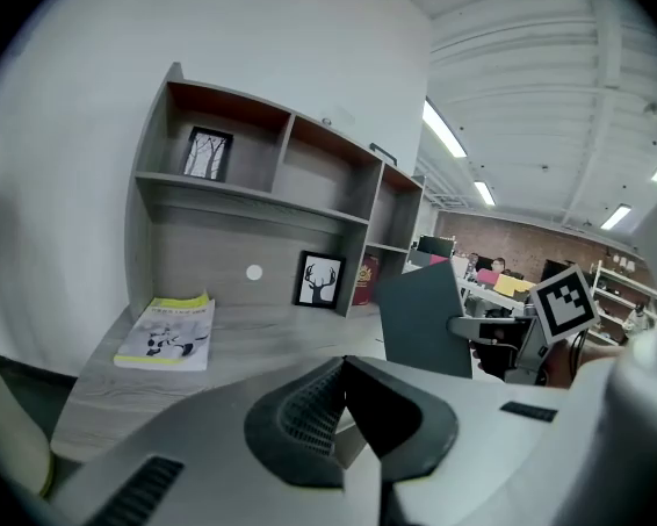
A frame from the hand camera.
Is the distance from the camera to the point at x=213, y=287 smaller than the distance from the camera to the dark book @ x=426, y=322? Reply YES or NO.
NO
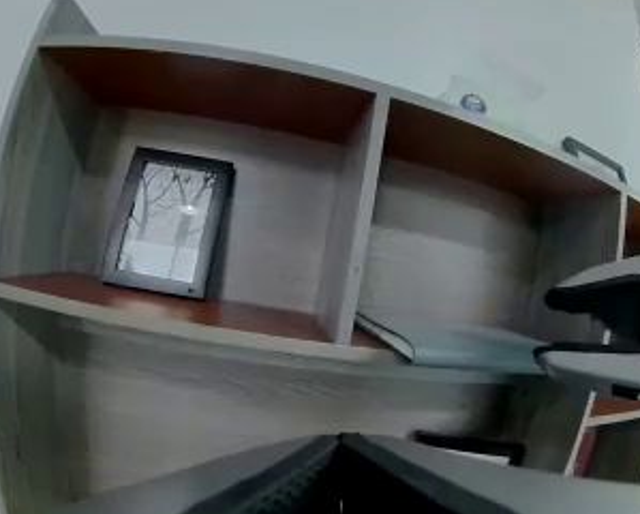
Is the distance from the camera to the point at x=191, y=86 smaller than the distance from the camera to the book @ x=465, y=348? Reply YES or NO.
NO
